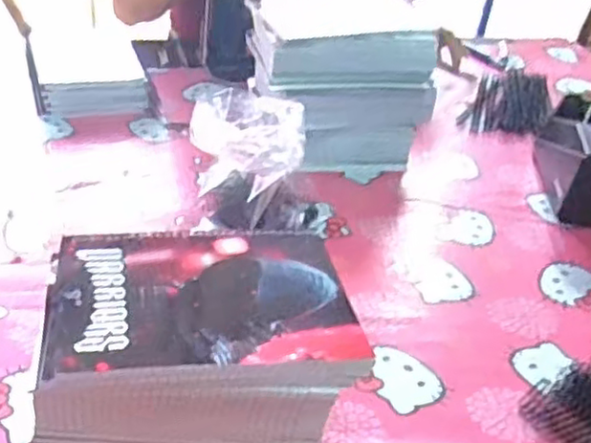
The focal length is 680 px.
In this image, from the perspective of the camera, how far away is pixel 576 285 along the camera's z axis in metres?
0.779

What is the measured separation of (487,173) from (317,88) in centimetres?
27.7

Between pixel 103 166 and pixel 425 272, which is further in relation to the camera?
pixel 103 166

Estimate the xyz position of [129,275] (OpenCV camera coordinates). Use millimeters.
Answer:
(-117, 38, 465)

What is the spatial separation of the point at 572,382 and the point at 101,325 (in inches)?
16.34

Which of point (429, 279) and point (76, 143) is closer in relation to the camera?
point (429, 279)

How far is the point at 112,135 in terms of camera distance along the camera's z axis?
0.945m

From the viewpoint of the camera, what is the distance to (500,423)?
58.4cm

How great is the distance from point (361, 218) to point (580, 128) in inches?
11.51

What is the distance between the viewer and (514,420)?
589 mm

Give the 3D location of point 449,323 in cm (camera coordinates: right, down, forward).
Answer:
(15.0, 10.4, 69.3)

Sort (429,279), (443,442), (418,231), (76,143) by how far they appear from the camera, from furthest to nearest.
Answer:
(76,143), (418,231), (429,279), (443,442)

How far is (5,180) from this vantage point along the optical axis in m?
0.809

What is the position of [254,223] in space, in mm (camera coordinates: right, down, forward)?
(-45, 4, 724)

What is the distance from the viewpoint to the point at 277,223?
2.443 feet

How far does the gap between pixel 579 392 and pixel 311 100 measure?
46.9 cm

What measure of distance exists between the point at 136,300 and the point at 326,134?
0.515 metres

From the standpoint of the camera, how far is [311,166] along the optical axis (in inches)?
36.28

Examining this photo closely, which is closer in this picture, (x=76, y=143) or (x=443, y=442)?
(x=443, y=442)

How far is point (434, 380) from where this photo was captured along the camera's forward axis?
618mm

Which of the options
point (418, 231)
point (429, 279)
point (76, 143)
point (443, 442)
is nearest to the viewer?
point (443, 442)

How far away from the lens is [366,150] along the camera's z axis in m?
0.933

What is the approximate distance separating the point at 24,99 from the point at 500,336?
0.785m
